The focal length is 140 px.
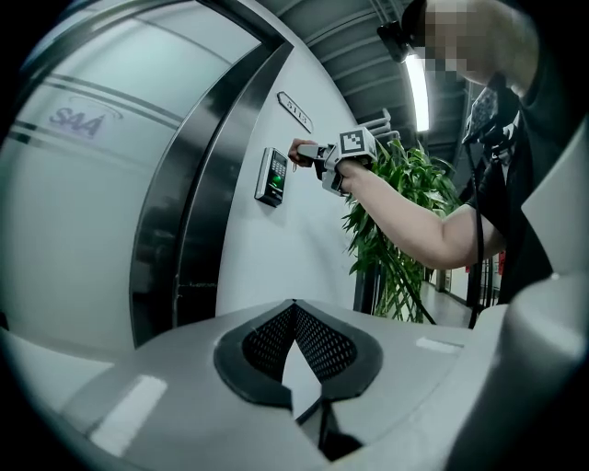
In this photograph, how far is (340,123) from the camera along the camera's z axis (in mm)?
1120

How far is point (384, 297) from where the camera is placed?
711mm

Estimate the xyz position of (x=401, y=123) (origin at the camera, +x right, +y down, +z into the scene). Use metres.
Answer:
(1.890, -1.962, 1.713)

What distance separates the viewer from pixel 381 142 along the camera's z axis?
6.409 ft

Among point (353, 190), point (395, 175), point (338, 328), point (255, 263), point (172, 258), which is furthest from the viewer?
point (395, 175)

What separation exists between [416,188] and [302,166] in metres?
0.598

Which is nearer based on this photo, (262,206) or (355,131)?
(355,131)

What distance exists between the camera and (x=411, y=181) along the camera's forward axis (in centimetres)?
55.1

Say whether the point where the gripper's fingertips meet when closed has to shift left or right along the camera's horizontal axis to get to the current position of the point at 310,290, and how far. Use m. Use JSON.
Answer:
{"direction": "right", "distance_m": 0.056}

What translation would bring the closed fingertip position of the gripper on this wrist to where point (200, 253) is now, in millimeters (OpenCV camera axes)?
(-195, -15, 131)

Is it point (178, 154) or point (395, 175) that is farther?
point (395, 175)

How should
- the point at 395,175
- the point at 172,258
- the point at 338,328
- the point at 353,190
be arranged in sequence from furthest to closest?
1. the point at 395,175
2. the point at 353,190
3. the point at 172,258
4. the point at 338,328

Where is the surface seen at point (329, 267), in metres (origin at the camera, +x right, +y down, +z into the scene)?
(0.180, 0.175, 0.702)

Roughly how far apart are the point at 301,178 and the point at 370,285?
4.333 feet

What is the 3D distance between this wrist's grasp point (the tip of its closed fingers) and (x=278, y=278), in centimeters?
34.2

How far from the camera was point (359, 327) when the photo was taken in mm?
65

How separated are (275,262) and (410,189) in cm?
69.7

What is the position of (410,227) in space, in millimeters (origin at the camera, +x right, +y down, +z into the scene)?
(236, -12, 237)

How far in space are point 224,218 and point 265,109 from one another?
47.0 cm

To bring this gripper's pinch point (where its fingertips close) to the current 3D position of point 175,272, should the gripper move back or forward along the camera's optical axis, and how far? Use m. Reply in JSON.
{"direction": "forward", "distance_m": 0.103}

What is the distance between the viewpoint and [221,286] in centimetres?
29.7

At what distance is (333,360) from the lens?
0.061m

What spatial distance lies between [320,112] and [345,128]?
2.027 ft

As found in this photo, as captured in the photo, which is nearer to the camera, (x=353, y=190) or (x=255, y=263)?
(x=353, y=190)

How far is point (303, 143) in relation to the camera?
0.354 meters

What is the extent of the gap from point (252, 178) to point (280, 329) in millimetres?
395

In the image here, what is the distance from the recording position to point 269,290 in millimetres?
402
